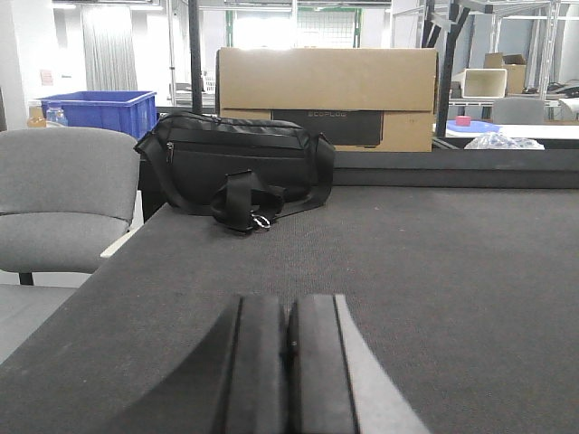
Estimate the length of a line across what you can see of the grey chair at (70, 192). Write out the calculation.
Actual size ≈ 39.2 cm
Edge pixels: (70, 127), (70, 271)
Size in the image = 271 - 127 = 144 px
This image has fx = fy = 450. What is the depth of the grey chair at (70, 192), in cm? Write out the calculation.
Distance = focal length × actual size / size in the image = 450 × 39.2 / 144 = 122.5 cm
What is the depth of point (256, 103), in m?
0.94
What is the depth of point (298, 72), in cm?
92.5
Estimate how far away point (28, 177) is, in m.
1.21
